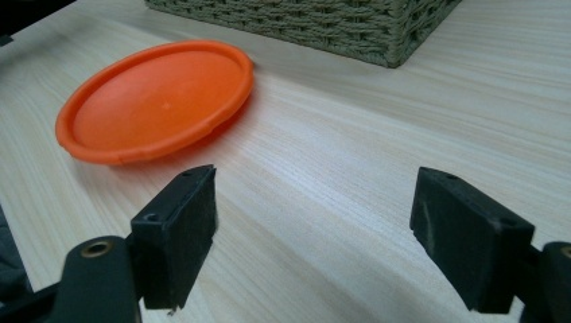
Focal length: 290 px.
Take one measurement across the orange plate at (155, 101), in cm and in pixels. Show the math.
Real size ≈ 15.2 cm
Edges: (58, 141), (251, 64)
Size in pixels = √((251 − 58)² + (141 − 64)²) = 208 px
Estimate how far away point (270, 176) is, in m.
0.173
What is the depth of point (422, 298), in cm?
11.6
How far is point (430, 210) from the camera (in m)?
0.087
